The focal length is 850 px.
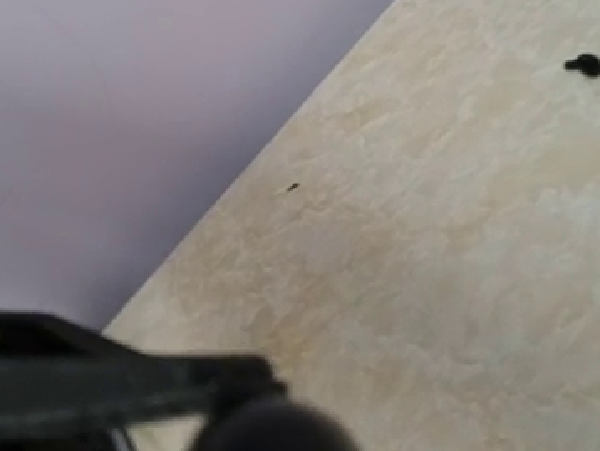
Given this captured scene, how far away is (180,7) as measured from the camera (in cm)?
73.7

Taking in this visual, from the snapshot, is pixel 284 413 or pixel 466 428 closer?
pixel 284 413

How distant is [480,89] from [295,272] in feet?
0.599

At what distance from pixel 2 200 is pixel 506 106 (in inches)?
17.23

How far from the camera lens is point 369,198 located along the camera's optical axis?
0.606 metres

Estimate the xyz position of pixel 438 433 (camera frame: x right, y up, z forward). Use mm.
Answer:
(72, -107, 438)

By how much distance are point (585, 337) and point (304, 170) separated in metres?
0.324

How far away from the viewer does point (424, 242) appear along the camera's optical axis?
1.761 feet

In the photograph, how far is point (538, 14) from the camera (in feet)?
1.972

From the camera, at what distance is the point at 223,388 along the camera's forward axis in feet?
0.298

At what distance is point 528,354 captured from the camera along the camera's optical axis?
0.430 m

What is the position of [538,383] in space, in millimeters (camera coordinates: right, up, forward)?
(118, -77, 415)

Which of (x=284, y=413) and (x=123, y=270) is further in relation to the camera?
(x=123, y=270)

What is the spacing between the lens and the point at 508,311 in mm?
457

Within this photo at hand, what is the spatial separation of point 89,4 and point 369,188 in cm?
29.4

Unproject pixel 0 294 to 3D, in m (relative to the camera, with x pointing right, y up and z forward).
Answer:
(-0.276, -0.064, 0.758)

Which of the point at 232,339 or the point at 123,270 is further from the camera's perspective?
the point at 123,270

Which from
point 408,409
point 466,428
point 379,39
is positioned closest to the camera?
point 466,428

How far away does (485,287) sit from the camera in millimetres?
479

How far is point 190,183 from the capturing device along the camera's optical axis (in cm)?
79.6

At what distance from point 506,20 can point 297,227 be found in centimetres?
21.9

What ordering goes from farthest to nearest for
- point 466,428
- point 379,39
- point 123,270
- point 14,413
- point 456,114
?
point 123,270, point 379,39, point 456,114, point 466,428, point 14,413

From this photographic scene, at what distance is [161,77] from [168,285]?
18.6 cm
